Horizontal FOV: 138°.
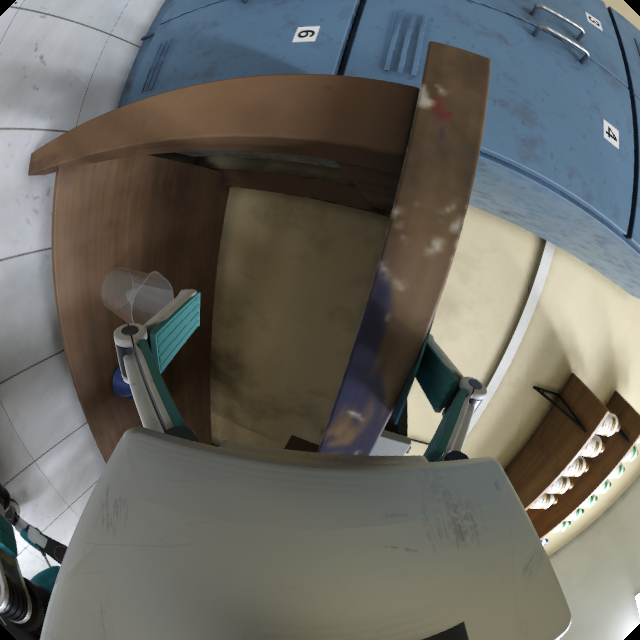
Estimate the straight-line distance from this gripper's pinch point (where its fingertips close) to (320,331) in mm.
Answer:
708

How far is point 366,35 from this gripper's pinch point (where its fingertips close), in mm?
457

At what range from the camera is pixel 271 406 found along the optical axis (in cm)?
104.4

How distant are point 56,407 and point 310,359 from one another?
2.943 ft

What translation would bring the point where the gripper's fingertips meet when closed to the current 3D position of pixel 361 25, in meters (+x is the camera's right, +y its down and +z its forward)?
(0.073, -0.472, 0.058)

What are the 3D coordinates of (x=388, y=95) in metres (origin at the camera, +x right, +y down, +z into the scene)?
(0.043, -0.140, 0.121)

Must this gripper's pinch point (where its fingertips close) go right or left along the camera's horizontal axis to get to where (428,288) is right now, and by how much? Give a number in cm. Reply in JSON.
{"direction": "right", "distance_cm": 6.1}

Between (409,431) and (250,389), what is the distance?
65.4cm

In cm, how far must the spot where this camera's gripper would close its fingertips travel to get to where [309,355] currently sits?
75.6

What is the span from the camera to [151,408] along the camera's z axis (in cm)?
7.5

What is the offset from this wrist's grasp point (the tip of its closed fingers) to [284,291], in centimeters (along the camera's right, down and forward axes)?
(-11.0, -9.8, 69.8)

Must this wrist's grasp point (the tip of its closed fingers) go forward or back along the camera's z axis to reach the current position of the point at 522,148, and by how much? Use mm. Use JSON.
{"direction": "forward", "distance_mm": 69}

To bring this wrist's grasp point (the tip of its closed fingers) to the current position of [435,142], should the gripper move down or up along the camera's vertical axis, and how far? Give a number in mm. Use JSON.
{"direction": "up", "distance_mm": 90}

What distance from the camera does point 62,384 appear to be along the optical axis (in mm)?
522

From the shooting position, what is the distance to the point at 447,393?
12.8cm

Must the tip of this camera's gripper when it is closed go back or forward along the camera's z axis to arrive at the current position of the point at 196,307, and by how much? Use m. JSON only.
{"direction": "back", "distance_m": 0.019}

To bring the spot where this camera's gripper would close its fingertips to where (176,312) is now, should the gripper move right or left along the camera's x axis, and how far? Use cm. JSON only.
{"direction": "left", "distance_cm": 6.8}

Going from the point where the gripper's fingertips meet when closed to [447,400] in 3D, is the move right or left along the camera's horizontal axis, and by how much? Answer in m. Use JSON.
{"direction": "right", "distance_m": 0.078}

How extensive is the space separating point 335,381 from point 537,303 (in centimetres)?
74.4

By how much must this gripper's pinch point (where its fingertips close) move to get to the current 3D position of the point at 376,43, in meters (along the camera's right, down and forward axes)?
(0.093, -0.424, 0.068)
